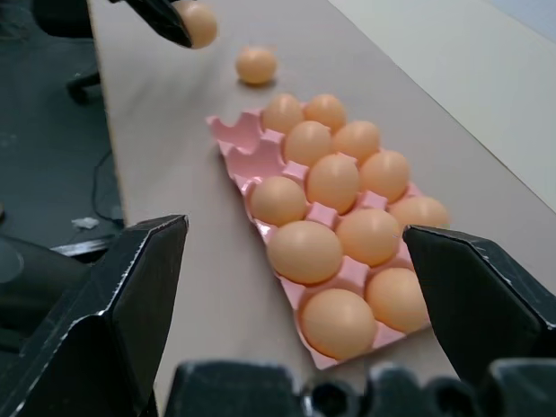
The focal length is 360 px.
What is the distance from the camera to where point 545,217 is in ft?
1.09

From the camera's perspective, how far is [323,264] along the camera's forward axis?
0.22m

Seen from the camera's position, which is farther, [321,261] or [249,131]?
[249,131]

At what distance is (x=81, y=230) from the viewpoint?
1.10 meters

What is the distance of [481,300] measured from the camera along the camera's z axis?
2.72 inches

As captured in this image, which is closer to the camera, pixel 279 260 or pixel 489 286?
pixel 489 286

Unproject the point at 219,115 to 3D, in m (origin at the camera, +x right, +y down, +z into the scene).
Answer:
(-0.062, -0.099, 0.377)

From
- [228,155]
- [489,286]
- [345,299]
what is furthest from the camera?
[228,155]

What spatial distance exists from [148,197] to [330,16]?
474mm

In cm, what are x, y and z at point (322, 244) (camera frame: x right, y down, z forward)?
(2.8, 2.3, 22.3)

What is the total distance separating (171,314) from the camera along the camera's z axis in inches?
3.34

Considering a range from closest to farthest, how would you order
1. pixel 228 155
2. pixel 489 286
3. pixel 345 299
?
pixel 489 286 < pixel 345 299 < pixel 228 155

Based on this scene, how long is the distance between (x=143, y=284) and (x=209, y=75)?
400mm

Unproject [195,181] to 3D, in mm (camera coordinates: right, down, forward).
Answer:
(-73, -23, 310)

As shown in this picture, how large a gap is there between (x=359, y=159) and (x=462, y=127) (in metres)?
0.19

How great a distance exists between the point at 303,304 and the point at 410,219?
10.5 centimetres

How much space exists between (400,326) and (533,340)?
0.17m

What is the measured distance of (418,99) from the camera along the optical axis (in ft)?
1.46

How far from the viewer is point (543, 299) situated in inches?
2.41

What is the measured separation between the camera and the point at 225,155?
28.9 centimetres

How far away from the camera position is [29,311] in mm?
361

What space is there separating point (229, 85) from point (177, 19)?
0.333 feet

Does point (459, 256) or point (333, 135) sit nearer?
point (459, 256)
